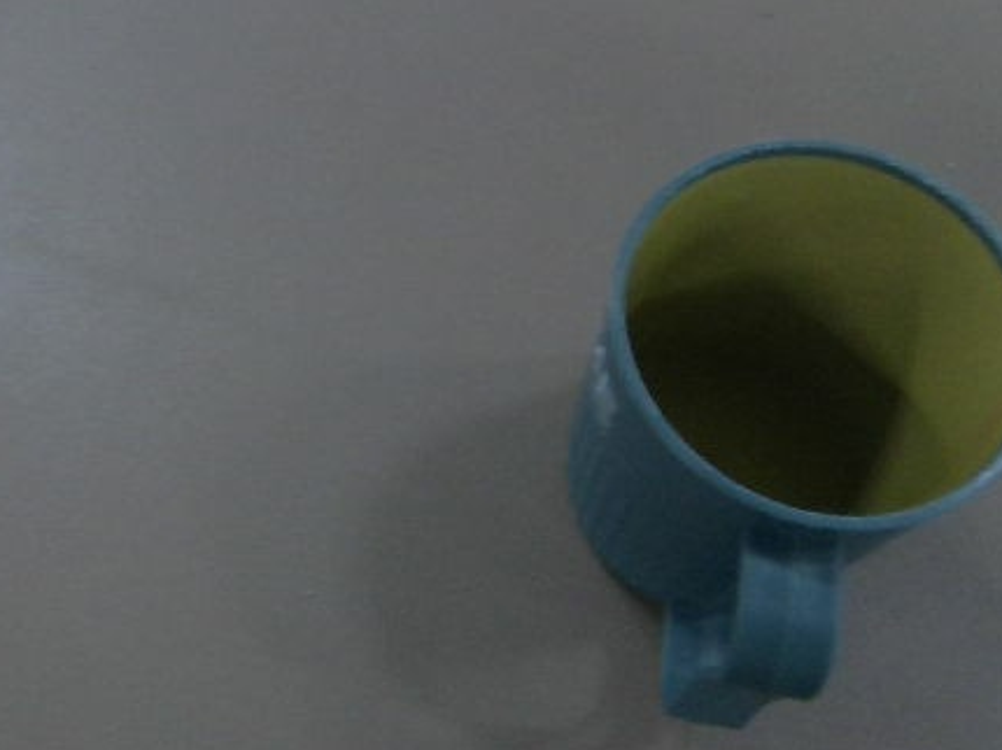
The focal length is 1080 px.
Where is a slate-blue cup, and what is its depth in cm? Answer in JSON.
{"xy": [819, 364], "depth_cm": 28.6}
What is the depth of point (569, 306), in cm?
32.0
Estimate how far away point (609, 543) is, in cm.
26.8
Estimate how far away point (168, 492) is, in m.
0.30
